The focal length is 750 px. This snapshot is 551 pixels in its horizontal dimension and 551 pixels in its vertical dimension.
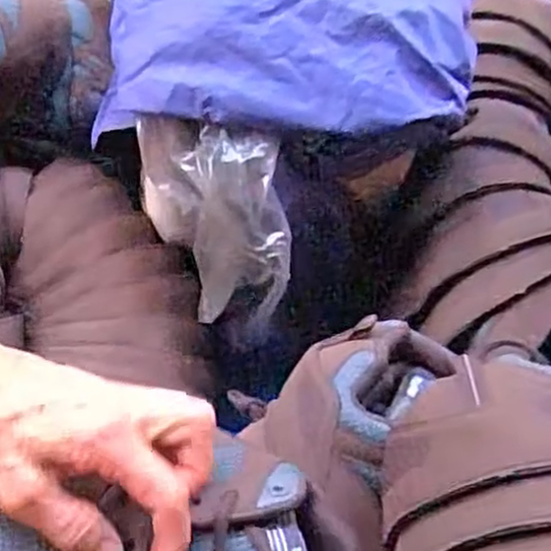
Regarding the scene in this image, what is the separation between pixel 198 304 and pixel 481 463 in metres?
0.346

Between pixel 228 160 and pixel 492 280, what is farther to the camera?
pixel 492 280

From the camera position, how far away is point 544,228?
0.711m

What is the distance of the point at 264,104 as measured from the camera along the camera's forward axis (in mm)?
573

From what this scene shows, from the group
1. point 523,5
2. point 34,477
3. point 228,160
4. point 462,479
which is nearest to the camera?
point 34,477

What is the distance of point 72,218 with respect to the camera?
28.12 inches

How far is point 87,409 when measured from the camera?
314 millimetres

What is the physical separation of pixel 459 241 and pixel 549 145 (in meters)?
0.136

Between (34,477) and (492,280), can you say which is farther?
(492,280)

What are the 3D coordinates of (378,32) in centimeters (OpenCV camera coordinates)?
(7.3, -18.1, 57.5)

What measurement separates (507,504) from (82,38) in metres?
0.664

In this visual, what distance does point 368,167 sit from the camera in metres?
0.651

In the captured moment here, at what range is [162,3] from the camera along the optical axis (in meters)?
0.598

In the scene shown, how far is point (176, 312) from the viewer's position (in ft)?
2.226

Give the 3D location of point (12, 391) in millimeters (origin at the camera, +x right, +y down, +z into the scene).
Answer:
(-113, 50, 311)

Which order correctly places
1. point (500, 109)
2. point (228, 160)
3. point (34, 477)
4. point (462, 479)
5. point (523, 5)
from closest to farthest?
point (34, 477) < point (462, 479) < point (228, 160) < point (500, 109) < point (523, 5)

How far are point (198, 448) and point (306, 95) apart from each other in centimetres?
31.5

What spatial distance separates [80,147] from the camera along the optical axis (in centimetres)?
76.2

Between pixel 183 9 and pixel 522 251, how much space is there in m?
0.357

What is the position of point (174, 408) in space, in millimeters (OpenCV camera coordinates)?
(-47, 62, 346)

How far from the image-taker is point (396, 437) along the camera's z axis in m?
0.422

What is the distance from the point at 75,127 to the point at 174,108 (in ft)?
0.735

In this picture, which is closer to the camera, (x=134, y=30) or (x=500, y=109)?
(x=134, y=30)
